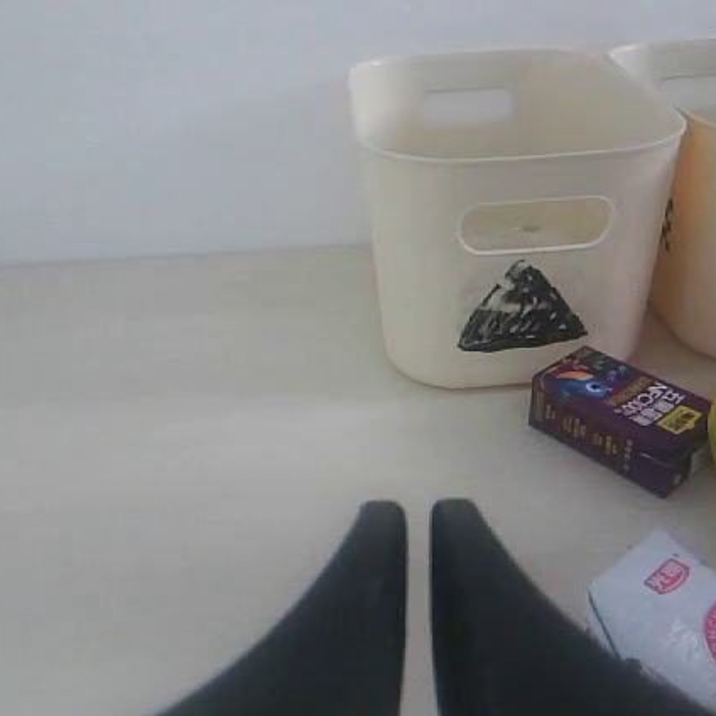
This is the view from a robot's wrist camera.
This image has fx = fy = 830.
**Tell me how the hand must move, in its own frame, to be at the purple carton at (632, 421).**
right by 100 millimeters; down by 92 millimeters; forward by 264 millimeters

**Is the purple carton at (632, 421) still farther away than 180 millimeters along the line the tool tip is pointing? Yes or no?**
yes

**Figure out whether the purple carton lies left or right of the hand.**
right

